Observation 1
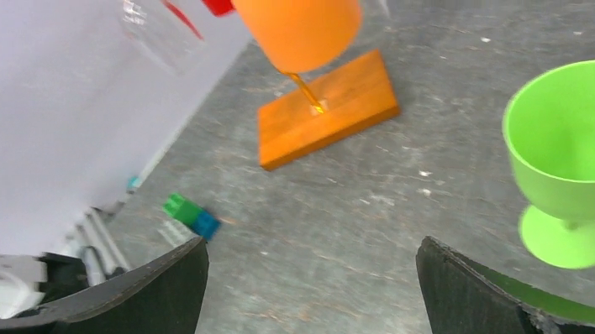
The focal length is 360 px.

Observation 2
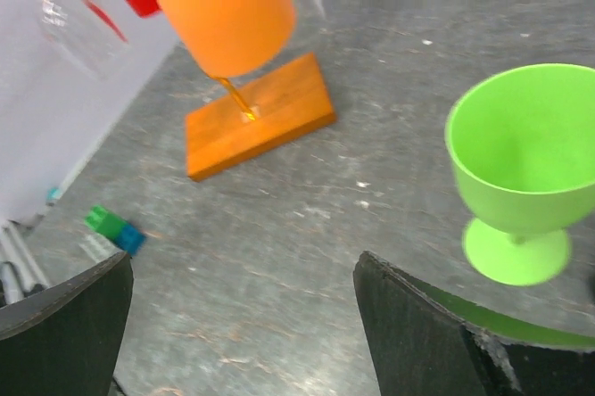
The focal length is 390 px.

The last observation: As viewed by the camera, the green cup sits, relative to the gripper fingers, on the right.
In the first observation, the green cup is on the right.
